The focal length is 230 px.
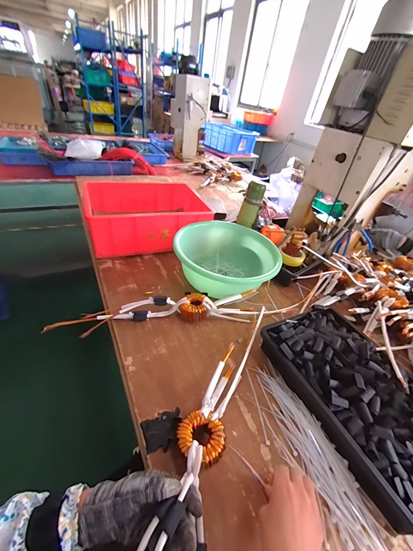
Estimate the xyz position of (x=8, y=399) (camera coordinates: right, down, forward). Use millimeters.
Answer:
(-944, 591, 1109)

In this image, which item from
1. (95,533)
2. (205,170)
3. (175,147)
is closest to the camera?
(95,533)

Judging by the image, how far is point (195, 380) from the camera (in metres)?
0.47

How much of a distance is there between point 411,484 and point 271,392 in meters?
0.23

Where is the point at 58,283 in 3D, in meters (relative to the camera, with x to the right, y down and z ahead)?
(-0.927, 0.050, 1.463)

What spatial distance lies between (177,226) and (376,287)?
0.65 metres

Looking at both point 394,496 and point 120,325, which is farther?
point 120,325

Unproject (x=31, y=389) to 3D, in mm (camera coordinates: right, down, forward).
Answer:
(-870, 566, 1160)

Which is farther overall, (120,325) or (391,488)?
(120,325)

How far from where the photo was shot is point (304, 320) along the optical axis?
1.875 feet

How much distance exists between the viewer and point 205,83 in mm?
1516

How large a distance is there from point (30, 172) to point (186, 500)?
1.49 meters

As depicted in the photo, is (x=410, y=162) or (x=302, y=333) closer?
(x=302, y=333)

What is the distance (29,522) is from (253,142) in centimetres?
263.7

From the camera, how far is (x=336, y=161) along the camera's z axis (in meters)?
0.77

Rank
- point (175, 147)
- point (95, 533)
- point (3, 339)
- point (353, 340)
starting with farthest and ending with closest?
point (175, 147)
point (3, 339)
point (353, 340)
point (95, 533)

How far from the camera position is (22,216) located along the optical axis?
196.7 centimetres

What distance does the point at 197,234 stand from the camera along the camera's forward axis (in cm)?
76.3

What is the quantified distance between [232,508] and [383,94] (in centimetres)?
98.4

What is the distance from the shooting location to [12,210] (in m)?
1.92

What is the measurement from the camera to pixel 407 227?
40.69 inches

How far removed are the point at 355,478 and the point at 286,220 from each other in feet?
2.83

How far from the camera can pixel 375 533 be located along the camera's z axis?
33.1 cm
